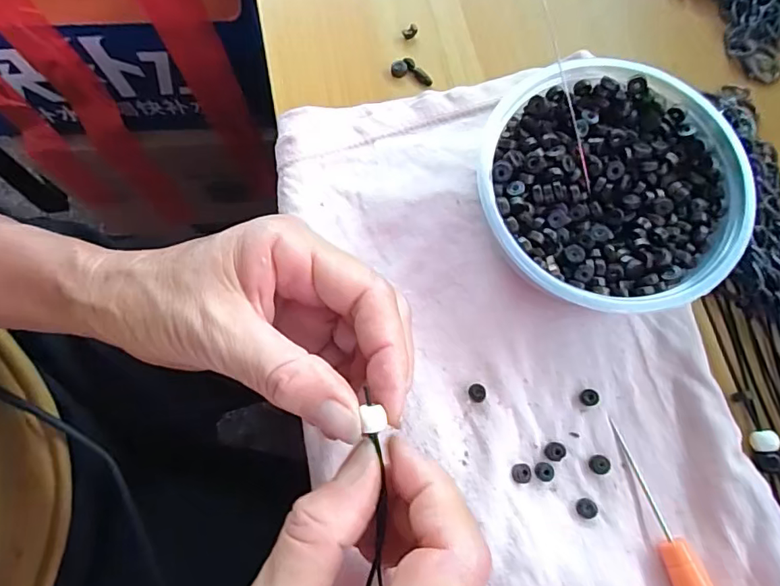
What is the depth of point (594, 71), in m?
0.201
